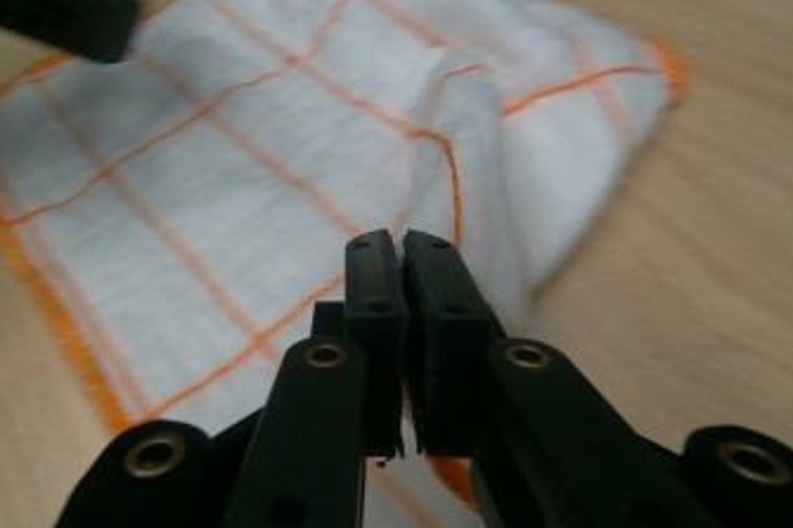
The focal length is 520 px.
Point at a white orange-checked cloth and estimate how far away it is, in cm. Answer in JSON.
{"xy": [235, 147], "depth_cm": 19.6}
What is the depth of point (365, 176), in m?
0.18
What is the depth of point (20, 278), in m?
0.17
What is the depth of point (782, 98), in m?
0.17
